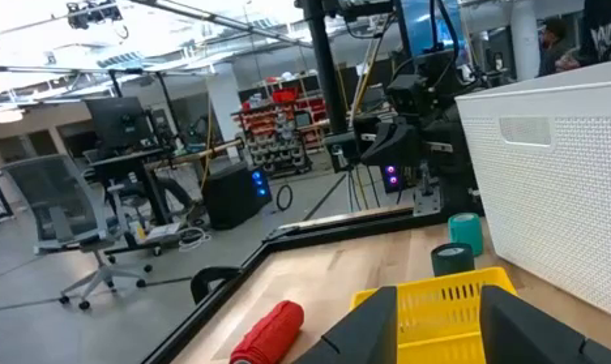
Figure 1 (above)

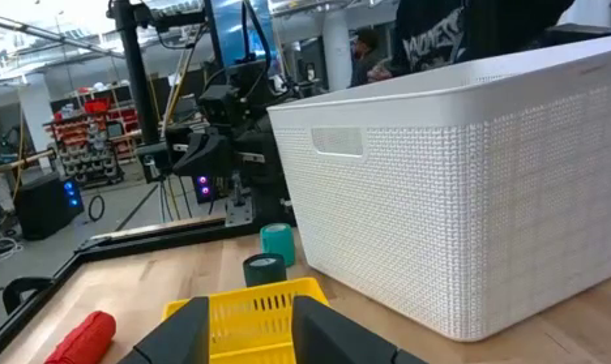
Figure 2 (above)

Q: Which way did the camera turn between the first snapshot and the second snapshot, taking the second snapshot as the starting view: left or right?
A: left
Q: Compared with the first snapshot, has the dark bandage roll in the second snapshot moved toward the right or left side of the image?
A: left
